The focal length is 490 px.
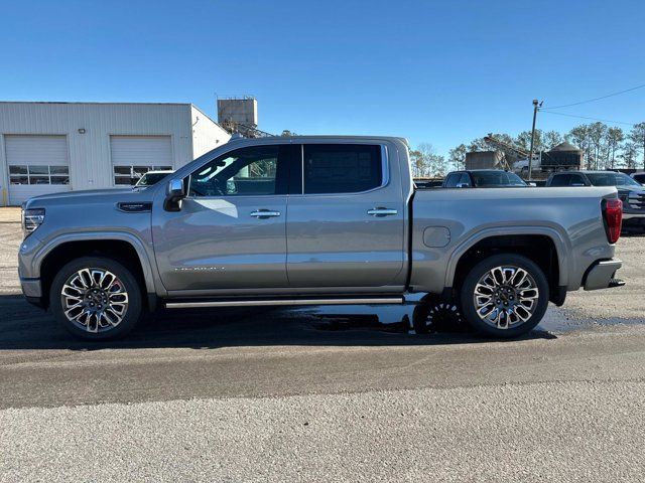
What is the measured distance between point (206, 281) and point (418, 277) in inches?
84.5

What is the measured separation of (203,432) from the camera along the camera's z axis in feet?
10.6

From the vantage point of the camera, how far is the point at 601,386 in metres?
3.94

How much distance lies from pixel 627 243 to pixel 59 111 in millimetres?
28466

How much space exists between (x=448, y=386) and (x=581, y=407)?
3.10 ft

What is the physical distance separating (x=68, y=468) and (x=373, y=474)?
1.76 metres

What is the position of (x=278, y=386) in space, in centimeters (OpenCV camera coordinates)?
(-35, 118, 395)

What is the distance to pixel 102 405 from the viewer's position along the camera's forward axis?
11.9 feet

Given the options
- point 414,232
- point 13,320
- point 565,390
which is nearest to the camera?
point 565,390

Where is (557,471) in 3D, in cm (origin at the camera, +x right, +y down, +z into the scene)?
(134, 131, 278)

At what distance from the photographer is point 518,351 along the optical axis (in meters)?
4.79

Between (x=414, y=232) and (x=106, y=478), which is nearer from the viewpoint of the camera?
(x=106, y=478)

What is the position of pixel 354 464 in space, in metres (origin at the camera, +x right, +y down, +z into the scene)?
(0.19, 1.31, 2.86)

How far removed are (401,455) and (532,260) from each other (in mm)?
3137

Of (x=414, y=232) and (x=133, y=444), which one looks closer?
(x=133, y=444)

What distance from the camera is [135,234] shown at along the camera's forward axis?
4.75 meters

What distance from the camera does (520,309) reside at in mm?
5070

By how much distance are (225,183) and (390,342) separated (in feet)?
7.70

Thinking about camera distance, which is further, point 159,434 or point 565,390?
point 565,390

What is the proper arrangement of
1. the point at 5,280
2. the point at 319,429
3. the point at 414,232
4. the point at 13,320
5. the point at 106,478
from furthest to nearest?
the point at 5,280 > the point at 13,320 > the point at 414,232 > the point at 319,429 > the point at 106,478

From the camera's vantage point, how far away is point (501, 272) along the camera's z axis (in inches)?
198

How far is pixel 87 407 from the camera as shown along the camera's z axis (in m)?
3.60

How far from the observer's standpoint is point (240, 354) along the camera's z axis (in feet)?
15.4
